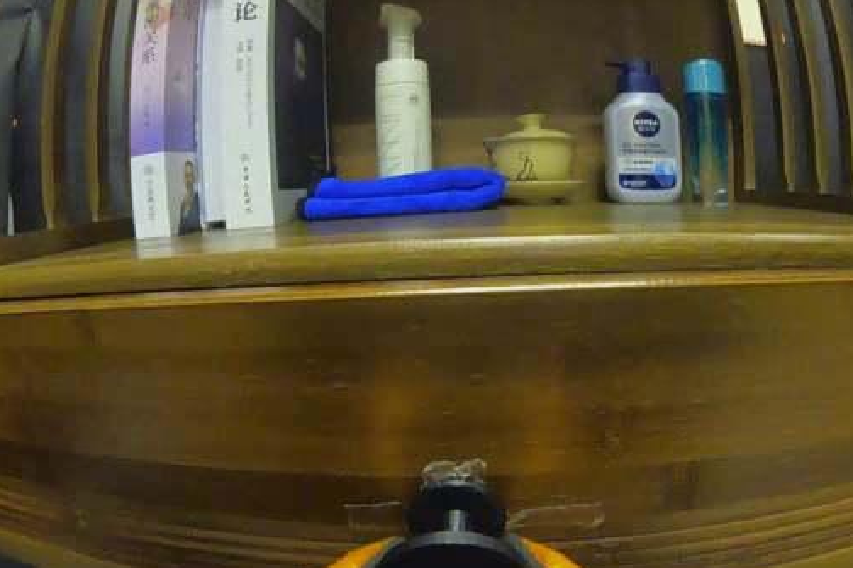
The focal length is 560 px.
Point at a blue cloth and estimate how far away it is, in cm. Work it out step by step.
Pixel: (460, 189)
Edges: (307, 199), (505, 186)
Size in the image = sqrt((505 - 307)**2 + (199 - 186)**2) = 198 px
Real size ~ 13.7 cm
Depth = focal length * real size / size in the image = 560 * 13.7 / 198 = 38.7 cm
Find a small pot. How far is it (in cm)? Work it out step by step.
Pixel: (528, 155)
Edges: (485, 147), (572, 147)
Size in the image = 572 - 485 = 87 px
Real size ~ 7.1 cm
Depth = focal length * real size / size in the image = 560 * 7.1 / 87 = 45.7 cm
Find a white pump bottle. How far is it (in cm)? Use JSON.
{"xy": [399, 73], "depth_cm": 39.7}
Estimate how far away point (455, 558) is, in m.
0.123
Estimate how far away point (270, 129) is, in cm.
33.0
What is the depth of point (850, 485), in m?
0.169
